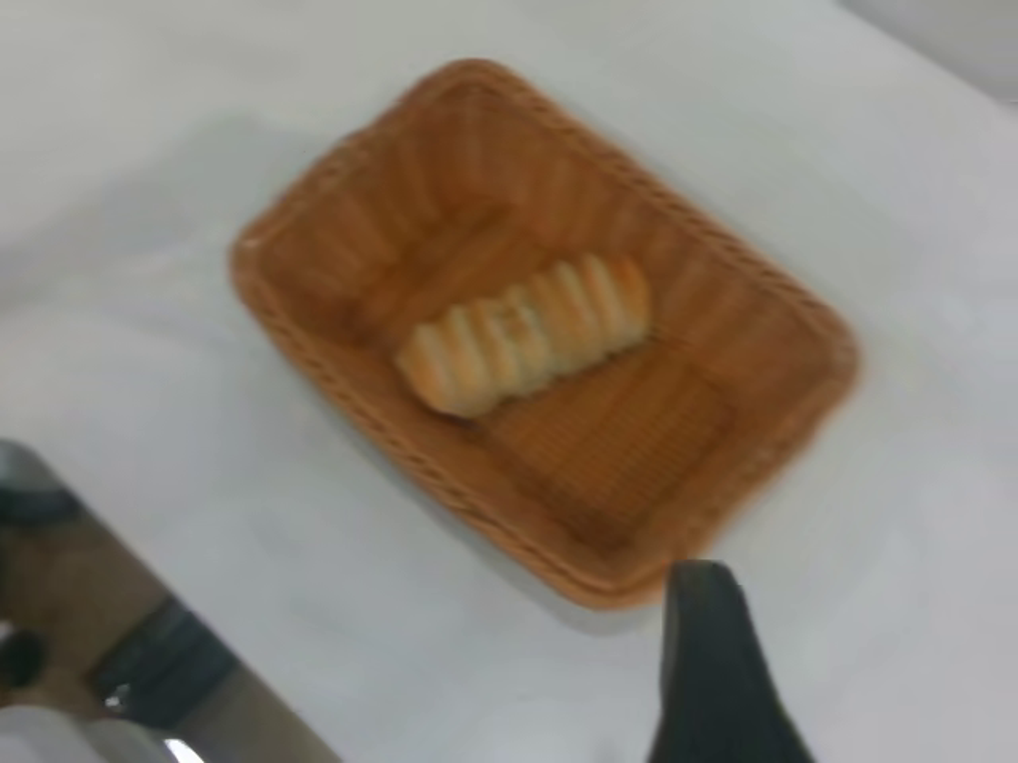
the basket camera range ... 499 mm
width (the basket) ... 283 mm
